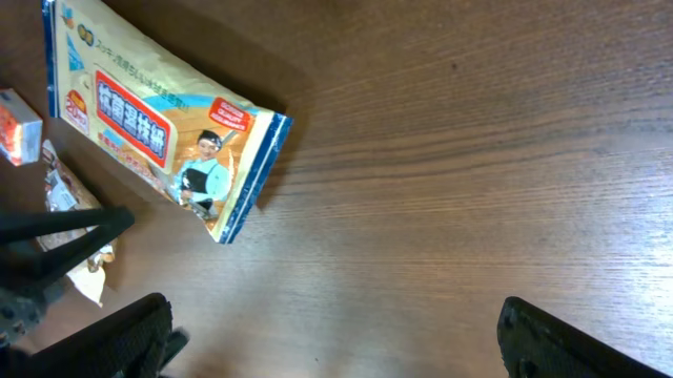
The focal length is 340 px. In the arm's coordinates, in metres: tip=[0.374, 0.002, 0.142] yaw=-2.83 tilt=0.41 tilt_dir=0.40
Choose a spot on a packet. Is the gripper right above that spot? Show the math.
Packet: pixel (187, 134)
Going straight down, the gripper lands at: (427, 147)
Gap right in the picture: about -0.168 m
Gap up in the picture: about -0.004 m
Picture right, in the arm's axes = (cos(yaw), sin(yaw)) = (cos(-2.83), sin(-2.83)) = (-0.952, -0.307)
Picture up, in the arm's axes = (-sin(yaw), cos(yaw)) = (0.307, -0.952)
Move = gap right * picture right + gap up * picture up = -0.168 * (-0.952, -0.307) + (-0.004) * (0.307, -0.952) = (0.159, 0.055) m
New position = tip + move = (0.374, 0.002) + (0.159, 0.055) = (0.533, 0.057) m
Distance to move = sqrt(0.159^2 + 0.055^2) = 0.168 m
Lined up (within 0.02 m)? 0.168 >= 0.02, so no
